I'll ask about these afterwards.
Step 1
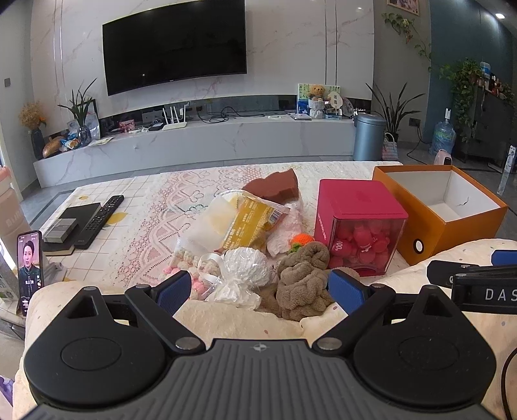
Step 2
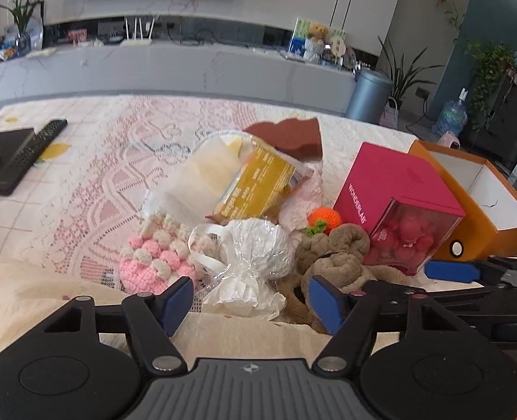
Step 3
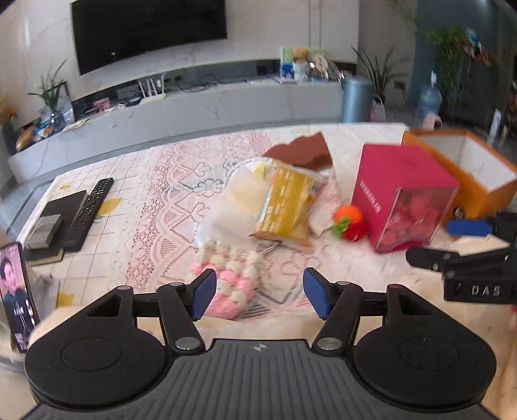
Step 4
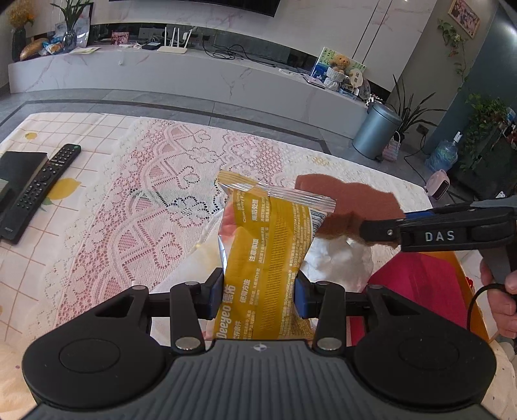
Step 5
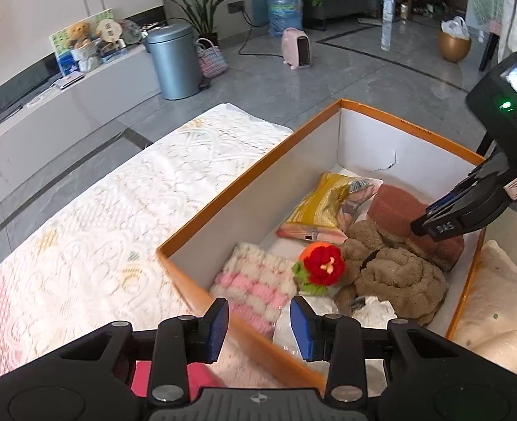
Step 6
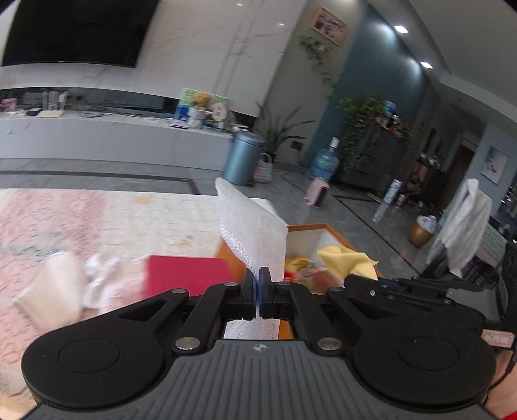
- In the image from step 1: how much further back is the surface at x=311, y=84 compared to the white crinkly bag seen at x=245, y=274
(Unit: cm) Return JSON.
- {"result_cm": 147.5}
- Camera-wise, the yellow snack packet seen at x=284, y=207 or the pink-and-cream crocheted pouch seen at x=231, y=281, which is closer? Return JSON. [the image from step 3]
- {"result": "pink-and-cream crocheted pouch"}
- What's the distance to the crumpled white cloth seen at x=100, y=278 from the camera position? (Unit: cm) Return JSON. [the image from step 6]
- {"result_cm": 28.0}
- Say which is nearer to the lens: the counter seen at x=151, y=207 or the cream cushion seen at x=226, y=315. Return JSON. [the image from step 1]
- {"result": "cream cushion"}
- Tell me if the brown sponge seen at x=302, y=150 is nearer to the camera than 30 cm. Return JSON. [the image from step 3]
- {"result": false}
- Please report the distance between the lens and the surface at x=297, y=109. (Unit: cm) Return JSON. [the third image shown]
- {"result_cm": 173.0}
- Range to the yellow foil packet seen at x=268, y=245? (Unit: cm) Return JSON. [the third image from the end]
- {"result_cm": 13.6}
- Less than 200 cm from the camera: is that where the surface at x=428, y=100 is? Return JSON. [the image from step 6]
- {"result": false}
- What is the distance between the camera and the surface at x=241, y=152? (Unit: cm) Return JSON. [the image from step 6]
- {"result_cm": 174.8}
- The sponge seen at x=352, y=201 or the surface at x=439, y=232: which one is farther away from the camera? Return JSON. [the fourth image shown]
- {"result": "sponge seen at x=352, y=201"}
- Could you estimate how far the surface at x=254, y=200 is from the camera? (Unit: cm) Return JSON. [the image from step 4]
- {"result_cm": 14.7}
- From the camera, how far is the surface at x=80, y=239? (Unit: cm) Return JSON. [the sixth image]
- {"result_cm": 38.3}
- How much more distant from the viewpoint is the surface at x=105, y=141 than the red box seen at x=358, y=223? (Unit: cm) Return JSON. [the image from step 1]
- {"result_cm": 135.2}
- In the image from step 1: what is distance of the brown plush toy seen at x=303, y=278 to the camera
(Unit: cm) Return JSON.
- {"result_cm": 28.5}
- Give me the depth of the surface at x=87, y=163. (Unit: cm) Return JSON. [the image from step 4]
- {"result_cm": 32.9}
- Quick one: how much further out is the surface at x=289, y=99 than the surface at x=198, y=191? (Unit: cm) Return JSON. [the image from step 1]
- {"result_cm": 128.5}
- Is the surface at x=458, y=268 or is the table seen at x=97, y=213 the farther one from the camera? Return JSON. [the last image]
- {"result": "surface at x=458, y=268"}
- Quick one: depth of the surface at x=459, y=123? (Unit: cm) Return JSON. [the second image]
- {"result_cm": 201.0}
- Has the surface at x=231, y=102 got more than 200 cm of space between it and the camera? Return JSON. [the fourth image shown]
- {"result": false}
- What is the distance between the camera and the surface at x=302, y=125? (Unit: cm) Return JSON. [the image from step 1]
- {"result_cm": 176.6}
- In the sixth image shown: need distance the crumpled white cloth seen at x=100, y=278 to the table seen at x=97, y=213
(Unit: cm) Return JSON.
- {"result_cm": 25.2}
